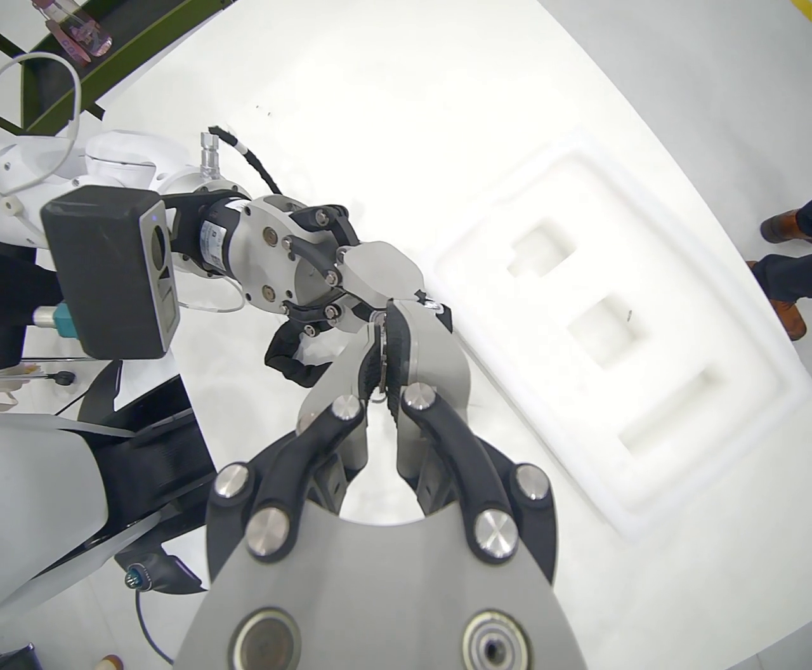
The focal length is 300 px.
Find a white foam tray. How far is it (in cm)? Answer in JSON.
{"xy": [638, 359], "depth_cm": 24.2}
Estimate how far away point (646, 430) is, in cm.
23.5
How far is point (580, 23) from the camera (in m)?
0.32
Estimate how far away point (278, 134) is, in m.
0.37
